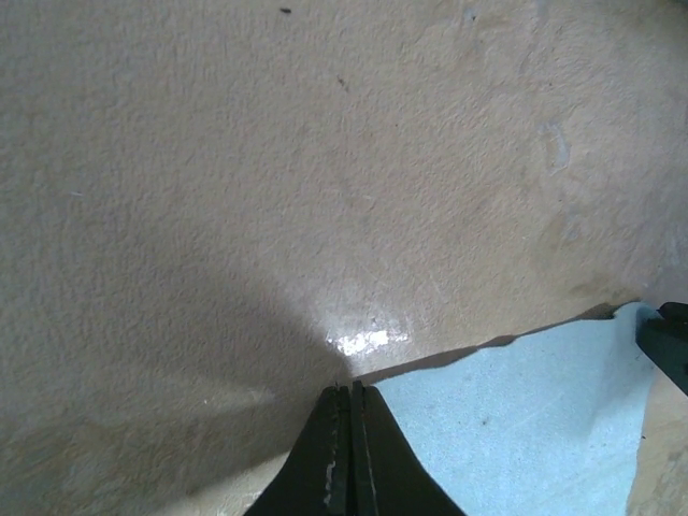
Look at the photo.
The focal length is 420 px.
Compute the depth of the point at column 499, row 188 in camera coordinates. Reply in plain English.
About 10.2 cm from the camera.
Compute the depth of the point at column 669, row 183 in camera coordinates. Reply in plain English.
About 13.1 cm from the camera.
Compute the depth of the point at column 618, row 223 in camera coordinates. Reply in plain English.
About 12.5 cm from the camera.
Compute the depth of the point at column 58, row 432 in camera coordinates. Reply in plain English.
About 7.3 cm from the camera.
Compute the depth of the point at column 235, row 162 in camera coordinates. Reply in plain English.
About 7.5 cm from the camera.
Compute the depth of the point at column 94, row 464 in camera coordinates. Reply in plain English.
About 7.7 cm from the camera.
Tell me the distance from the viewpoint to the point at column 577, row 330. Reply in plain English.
Around 12.9 cm.
